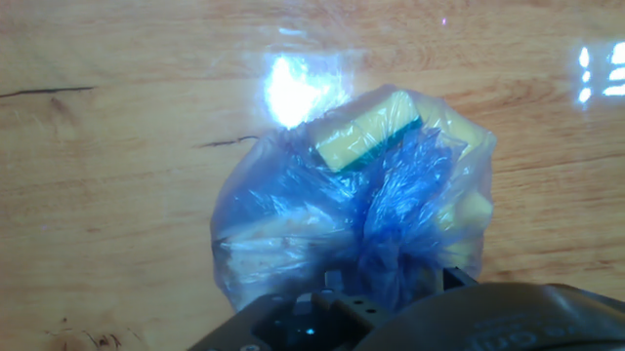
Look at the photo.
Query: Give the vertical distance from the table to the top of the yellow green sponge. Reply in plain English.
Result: Measured up from the table, the highest point of the yellow green sponge is at 10.9 cm.
